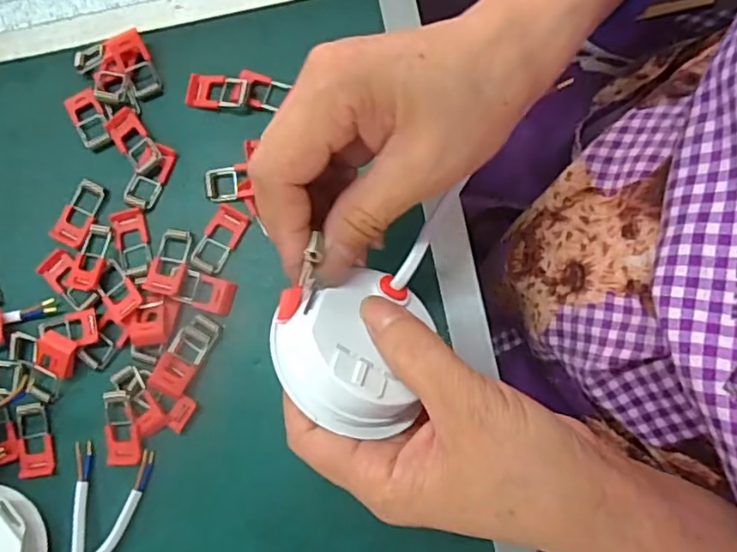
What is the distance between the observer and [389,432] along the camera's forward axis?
243 mm

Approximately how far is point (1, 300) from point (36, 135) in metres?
0.094

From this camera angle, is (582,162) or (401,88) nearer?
(401,88)

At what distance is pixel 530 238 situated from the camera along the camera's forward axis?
35.8 cm

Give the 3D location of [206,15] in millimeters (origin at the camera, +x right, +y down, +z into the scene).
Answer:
(-93, -150, 344)

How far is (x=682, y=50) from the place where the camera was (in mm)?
370

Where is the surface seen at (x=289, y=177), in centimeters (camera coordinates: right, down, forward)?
(-2.7, -3.4, 21.0)

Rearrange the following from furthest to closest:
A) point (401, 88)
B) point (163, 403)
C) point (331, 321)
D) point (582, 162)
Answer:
point (582, 162), point (163, 403), point (331, 321), point (401, 88)

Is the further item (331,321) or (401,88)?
(331,321)

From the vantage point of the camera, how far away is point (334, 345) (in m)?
0.229

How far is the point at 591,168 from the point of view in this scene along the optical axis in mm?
342

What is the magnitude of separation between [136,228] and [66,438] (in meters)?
0.116

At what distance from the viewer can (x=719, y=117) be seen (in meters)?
0.256

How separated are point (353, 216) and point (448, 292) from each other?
0.103 metres

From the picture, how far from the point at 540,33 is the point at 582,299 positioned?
0.499ft

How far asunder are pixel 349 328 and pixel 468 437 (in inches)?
2.36

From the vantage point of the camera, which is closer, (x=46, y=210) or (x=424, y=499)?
(x=424, y=499)

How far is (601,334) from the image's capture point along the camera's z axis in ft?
1.041

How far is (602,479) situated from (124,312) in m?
0.232

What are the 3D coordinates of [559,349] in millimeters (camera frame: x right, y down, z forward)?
(104, 40, 341)

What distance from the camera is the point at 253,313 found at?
0.320 m

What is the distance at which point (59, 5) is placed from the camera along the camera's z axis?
351mm

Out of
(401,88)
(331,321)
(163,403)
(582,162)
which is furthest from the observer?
(582,162)
